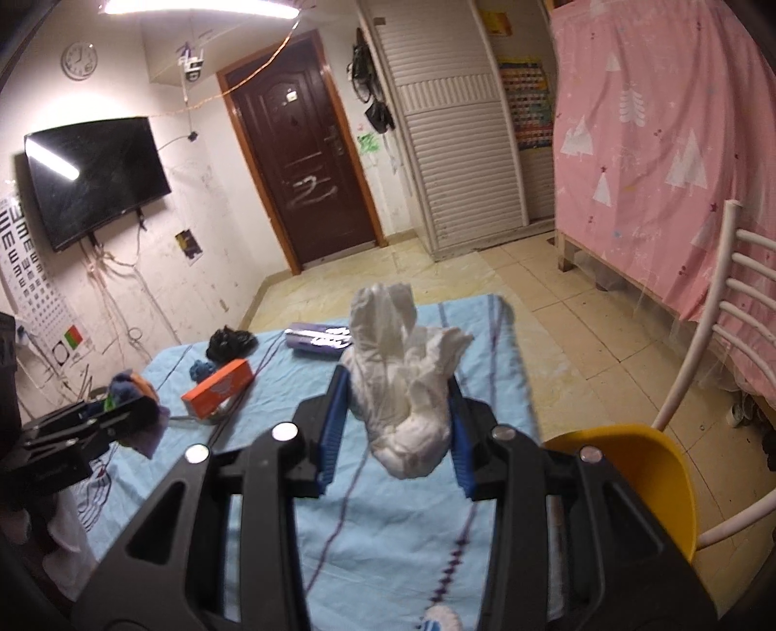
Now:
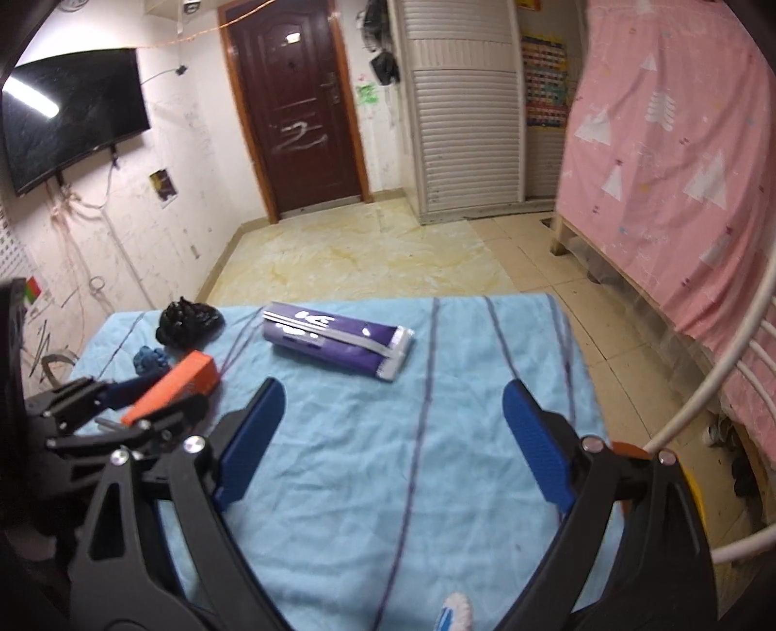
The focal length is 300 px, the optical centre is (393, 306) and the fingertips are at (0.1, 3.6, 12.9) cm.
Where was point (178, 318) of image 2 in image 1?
[224, 339]
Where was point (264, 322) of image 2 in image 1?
[286, 336]
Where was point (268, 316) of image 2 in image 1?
[289, 331]
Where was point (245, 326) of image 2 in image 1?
[273, 343]
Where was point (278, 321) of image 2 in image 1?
[296, 333]
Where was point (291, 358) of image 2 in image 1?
[306, 357]
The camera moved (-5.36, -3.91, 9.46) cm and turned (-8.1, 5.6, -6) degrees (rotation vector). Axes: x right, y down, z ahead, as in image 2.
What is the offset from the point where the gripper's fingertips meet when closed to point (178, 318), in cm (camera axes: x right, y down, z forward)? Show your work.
In image 1: (224, 339)
Lens distortion: large, but it mostly cancels out here
Without the rotation = (224, 339) rotated by (8.1, -5.6, 6) degrees = (183, 277)
Shift in y = 277 - 318 = -41 px
Pixels from centre = 277 - 306 = -29 px
Depth = (focal length × move down - pixels from centre × move ahead) / shift = (300 × (-3.91) - (-29) × 9.46) / (-41) = (-1173 - (-274.34)) / (-41) = -898.66 / (-41) = 21.9 cm
Right of the camera ≈ -19.3 cm
Down from the camera ≈ 1.1 cm
Offset = (right, down, depth) - fingertips = (-19.3, 1.1, 21.9) - (0.1, 3.6, 12.9) = (-19.4, -2.5, 9.0) cm
Between the fingers? no
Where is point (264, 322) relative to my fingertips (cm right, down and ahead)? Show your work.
In image 1: (286, 336)
Lens distortion: small
Without the rotation = (286, 336) rotated by (8.1, -5.6, 6) degrees = (251, 281)
Shift in y = 281 - 322 = -41 px
Pixels from centre = 281 - 306 = -25 px
Depth = (focal length × move down - pixels from centre × move ahead) / shift = (300 × (-3.91) - (-25) × 9.46) / (-41) = (-1173 - (-236.5)) / (-41) = -936.5 / (-41) = 22.8 cm
Right of the camera ≈ -10.5 cm
Down from the camera ≈ 1.3 cm
Offset = (right, down, depth) - fingertips = (-10.5, 1.3, 22.8) - (0.1, 3.6, 12.9) = (-10.6, -2.3, 9.9) cm
Between the fingers? no
